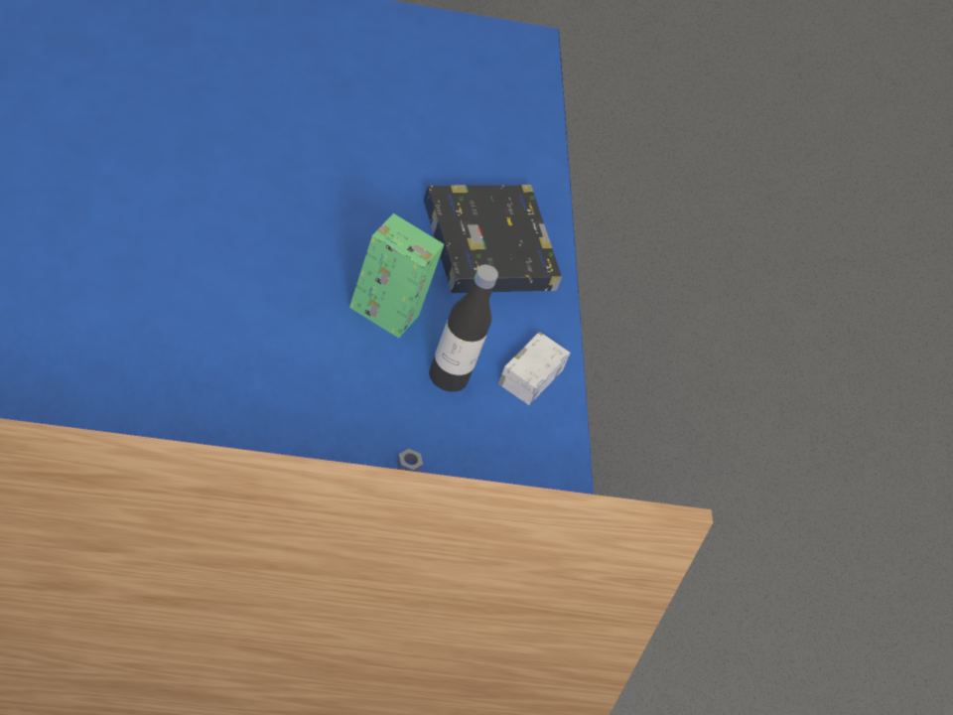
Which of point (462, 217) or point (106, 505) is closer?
point (106, 505)

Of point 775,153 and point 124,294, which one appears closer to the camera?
point 124,294

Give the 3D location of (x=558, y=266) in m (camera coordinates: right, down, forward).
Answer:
(0.125, -0.139, 3.783)

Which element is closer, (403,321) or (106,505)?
(106,505)

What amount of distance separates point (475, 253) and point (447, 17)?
22.11 inches

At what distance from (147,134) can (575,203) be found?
1.300m

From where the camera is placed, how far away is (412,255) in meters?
3.542

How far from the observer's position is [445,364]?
3574 mm

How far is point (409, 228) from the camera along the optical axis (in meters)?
3.574

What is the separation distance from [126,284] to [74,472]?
717mm

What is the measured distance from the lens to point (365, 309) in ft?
11.981

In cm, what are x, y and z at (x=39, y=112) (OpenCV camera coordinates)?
(-66.5, -37.2, 376.6)

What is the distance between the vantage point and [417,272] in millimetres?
3548

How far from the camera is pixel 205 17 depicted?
3.991 m

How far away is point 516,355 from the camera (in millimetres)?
3633

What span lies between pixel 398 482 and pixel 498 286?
2.788 feet

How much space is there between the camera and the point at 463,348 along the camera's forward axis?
11.606 feet
